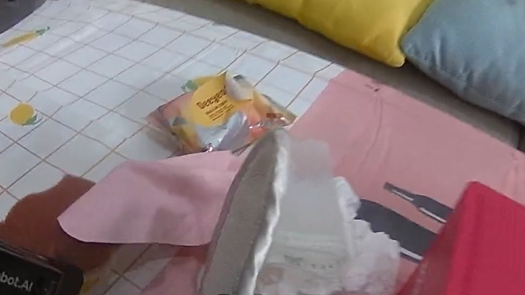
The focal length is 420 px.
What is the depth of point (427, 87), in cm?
53.7
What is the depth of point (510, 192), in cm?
39.4
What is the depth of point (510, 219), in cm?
19.9
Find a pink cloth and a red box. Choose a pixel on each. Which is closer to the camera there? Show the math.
Pink cloth: pixel (168, 200), depth ≈ 23.9 cm
Red box: pixel (507, 294), depth ≈ 16.7 cm
Depths: 16.7 < 23.9
Closer to the camera: red box
